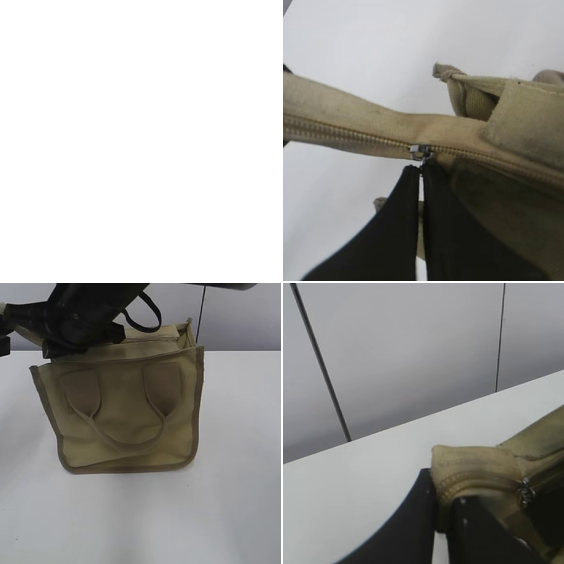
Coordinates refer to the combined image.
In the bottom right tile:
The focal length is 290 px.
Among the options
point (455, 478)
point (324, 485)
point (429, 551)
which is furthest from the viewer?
point (324, 485)

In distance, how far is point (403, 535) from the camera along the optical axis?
7.4 centimetres

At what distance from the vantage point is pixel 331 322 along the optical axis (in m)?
0.440

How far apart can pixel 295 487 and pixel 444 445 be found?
0.750ft

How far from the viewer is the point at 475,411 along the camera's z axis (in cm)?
52.2

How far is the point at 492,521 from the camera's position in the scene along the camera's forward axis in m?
0.080

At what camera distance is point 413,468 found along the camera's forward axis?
0.433 metres

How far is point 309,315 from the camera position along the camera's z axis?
0.422m

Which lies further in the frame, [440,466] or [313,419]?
[313,419]

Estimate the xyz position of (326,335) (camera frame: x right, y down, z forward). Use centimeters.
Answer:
(-14.9, -13.6, 44.9)

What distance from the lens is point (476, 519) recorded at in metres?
0.081

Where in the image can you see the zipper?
(526,492)

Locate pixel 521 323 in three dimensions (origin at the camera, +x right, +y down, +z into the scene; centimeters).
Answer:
(19.8, -20.4, 57.4)

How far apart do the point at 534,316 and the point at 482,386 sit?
17.7cm

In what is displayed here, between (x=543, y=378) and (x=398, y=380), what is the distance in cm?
29.8

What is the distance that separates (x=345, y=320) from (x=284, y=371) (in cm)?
12.3

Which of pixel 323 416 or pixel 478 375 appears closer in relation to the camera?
pixel 323 416

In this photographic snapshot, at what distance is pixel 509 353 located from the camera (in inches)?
24.14
